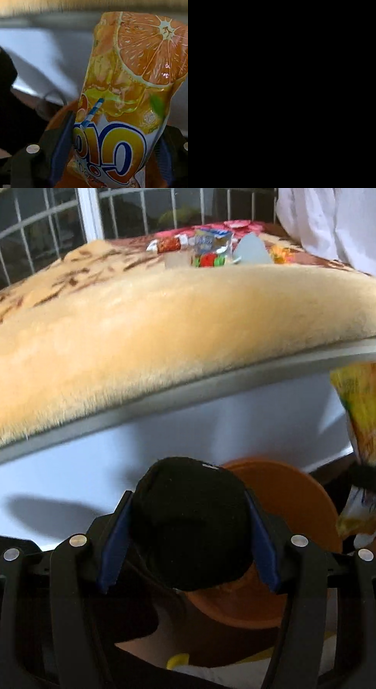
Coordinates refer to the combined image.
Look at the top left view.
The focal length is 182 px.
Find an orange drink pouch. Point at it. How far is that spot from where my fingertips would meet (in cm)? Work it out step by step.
Where the fingertips would meet: at (113, 119), depth ≈ 12.9 cm
Orange drink pouch: at (134, 98), depth ≈ 8.4 cm
Forward = object depth - fingertip depth = 8.4 - 12.9 = -4.5 cm
Right of the fingertips ≈ 0.9 cm
Down from the fingertips ≈ -2.3 cm
Total distance = √(forward² + right² + down²) = √((-4.5)² + 0.9² + (-2.3)²) = 5.1 cm
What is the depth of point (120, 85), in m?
0.086
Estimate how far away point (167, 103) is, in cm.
8.5
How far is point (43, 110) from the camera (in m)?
0.548
